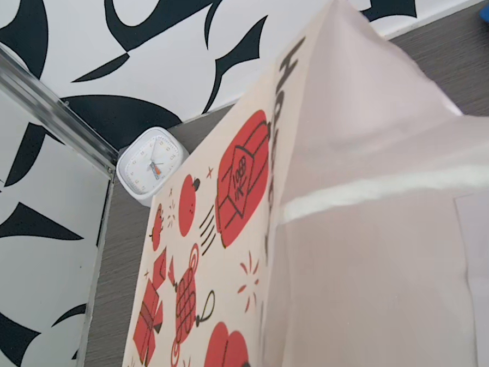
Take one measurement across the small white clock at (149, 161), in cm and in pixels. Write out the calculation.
True size ≈ 9.3 cm
Opposite edges: (127, 191), (170, 133)
Size in pixels = √((170 - 127)² + (191 - 133)²) = 72 px
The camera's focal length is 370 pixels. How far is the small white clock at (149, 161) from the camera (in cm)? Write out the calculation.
Distance = focal length · true size / size in pixels = 370 · 9.3 / 72 = 47.8 cm
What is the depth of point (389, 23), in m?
0.506
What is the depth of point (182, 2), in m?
0.470
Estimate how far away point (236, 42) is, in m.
0.516
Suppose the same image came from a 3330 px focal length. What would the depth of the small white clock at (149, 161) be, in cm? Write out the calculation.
Distance = focal length · true size / size in pixels = 3330 · 9.3 / 72 = 430.1 cm
